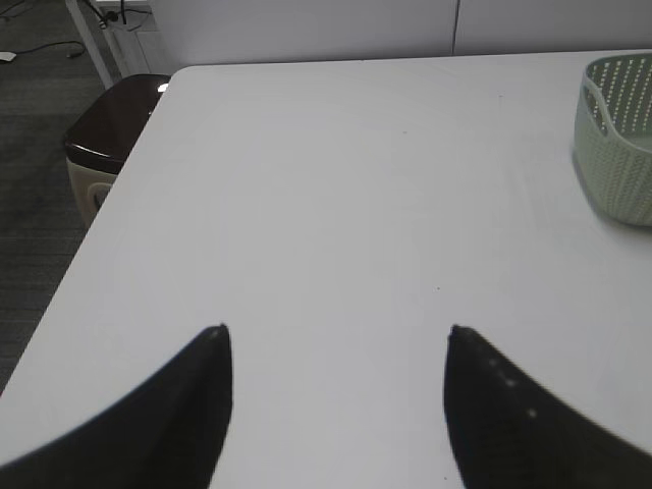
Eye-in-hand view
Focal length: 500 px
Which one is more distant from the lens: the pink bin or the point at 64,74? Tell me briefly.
This image doesn't seem to have a pink bin in it.
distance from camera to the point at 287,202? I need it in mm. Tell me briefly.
It's roughly 511 millimeters from the lens.
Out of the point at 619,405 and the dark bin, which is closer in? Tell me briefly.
The point at 619,405 is the nearer one.
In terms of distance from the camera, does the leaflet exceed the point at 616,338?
I can't see the leaflet here.
